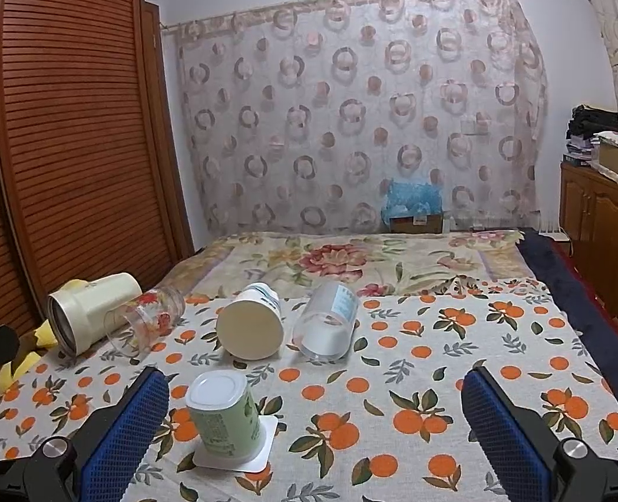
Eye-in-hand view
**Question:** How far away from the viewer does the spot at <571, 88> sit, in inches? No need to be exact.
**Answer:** 65 inches

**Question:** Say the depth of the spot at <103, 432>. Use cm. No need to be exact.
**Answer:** 7 centimeters

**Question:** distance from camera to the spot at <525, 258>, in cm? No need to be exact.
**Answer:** 116 centimeters

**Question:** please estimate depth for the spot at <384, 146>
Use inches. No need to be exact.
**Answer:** 83 inches

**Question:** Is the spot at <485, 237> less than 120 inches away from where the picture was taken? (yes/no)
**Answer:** yes

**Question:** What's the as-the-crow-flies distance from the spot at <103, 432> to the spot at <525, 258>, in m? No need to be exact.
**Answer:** 1.37 meters

